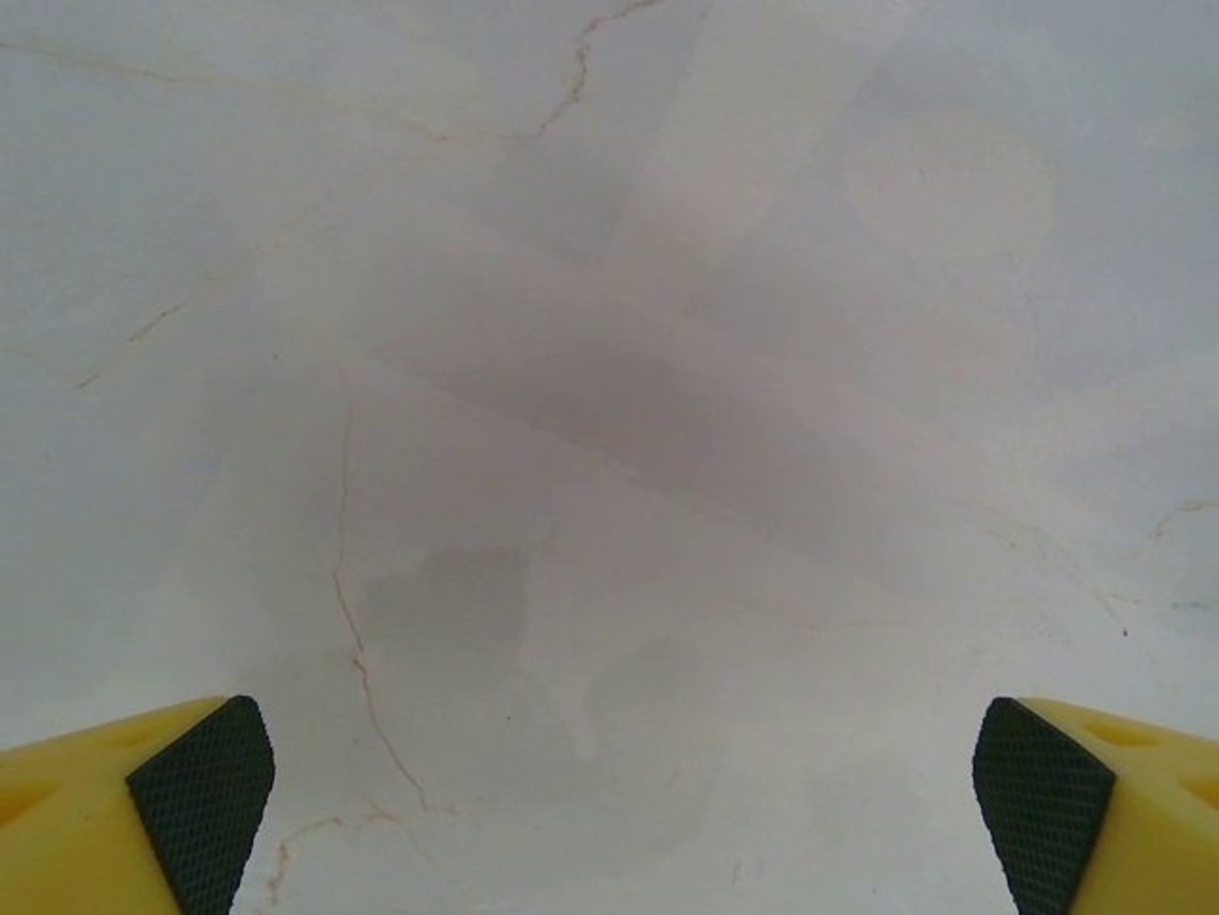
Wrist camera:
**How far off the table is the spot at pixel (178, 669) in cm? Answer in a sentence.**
It's 0 cm up.

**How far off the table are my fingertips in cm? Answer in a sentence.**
The drop is 6 cm.

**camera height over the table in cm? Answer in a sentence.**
It's 15 cm up.

